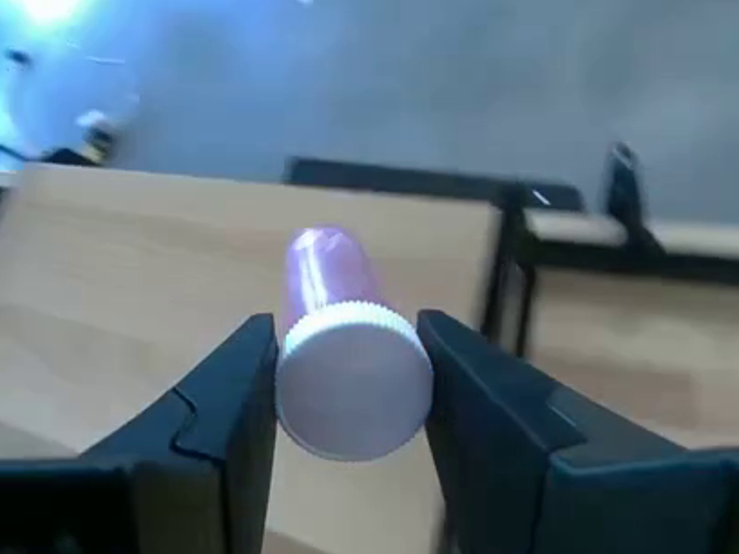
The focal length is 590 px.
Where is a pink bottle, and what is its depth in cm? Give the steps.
Location: (343, 353)
Opposite edges: (281, 343), (422, 343)
Size in pixels = 422 - 281 = 141 px
Physical size ≈ 2.2 cm
Distance from the camera = focal length × physical size / size in pixels = 590 × 2.2 / 141 = 9.2 cm
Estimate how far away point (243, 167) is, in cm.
165.7
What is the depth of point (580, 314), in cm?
42.8
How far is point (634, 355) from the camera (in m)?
0.403
